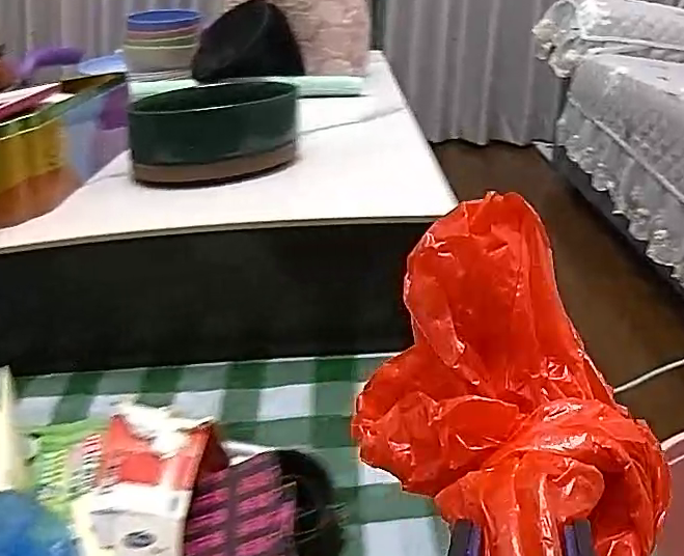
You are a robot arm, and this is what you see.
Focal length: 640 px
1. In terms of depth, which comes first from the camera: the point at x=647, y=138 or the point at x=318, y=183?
point at x=318, y=183
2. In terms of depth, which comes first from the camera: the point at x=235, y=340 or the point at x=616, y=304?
point at x=235, y=340
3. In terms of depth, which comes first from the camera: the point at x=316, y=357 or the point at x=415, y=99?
point at x=316, y=357
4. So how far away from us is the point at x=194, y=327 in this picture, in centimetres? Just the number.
42.1
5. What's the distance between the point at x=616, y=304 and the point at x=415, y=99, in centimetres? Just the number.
128.5
